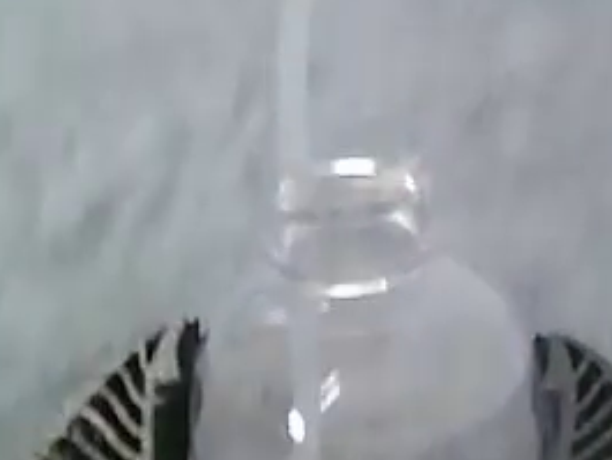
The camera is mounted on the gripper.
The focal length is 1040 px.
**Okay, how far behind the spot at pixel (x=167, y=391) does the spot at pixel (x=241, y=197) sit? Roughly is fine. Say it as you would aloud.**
eighteen centimetres

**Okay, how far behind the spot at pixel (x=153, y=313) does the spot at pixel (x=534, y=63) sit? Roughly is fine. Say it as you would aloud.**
six centimetres

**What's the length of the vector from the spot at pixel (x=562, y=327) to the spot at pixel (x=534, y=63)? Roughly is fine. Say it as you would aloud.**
ten centimetres

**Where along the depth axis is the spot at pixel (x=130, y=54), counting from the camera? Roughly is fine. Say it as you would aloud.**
thirty-three centimetres

